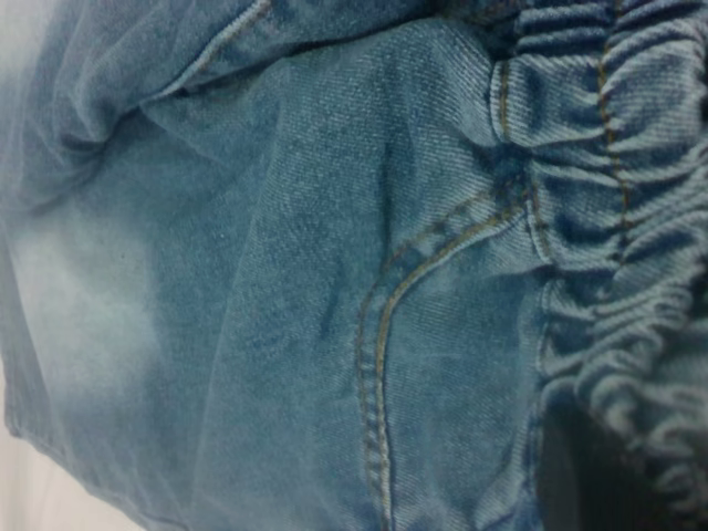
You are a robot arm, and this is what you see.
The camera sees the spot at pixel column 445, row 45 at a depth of 14.8 centimeters.
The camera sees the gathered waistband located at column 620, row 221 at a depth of 13.3 centimeters.
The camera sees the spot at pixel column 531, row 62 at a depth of 13.6 centimeters.
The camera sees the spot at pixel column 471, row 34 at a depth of 14.6 centimeters.
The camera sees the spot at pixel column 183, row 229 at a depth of 26.4 centimeters.
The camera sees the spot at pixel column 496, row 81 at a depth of 14.0 centimeters.
